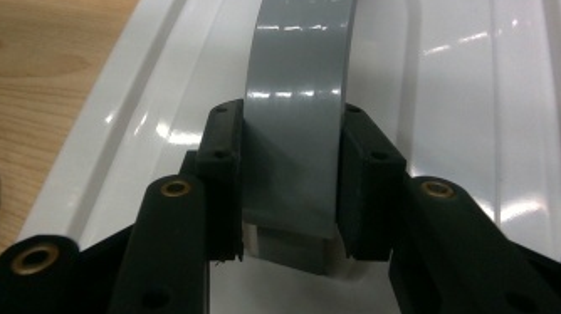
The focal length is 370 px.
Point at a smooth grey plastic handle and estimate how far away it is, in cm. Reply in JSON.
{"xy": [304, 24], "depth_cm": 8.7}
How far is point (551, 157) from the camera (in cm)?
11.1
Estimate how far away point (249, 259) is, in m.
0.097
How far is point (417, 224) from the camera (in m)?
0.064
